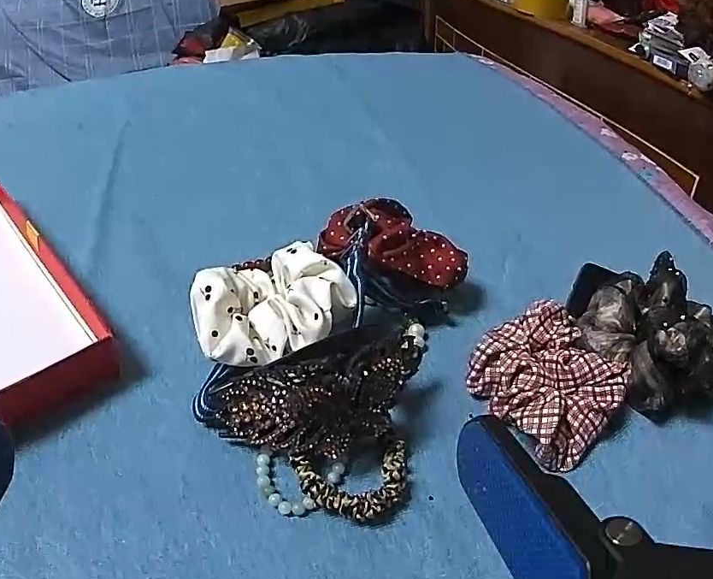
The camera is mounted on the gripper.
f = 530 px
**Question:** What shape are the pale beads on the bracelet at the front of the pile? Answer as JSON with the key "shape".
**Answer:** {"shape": "round"}

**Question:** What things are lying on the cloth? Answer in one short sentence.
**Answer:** There are several scrunchies and hair accessories, a beaded bracelet and part of a box.

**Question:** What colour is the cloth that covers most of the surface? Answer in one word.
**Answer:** Blue

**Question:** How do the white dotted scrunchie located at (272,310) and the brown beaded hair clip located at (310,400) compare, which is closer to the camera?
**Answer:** the brown beaded hair clip

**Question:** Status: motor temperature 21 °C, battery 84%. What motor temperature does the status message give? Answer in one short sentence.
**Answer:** The motor temperature is 21 °C.

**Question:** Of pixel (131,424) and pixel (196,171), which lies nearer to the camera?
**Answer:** pixel (131,424)

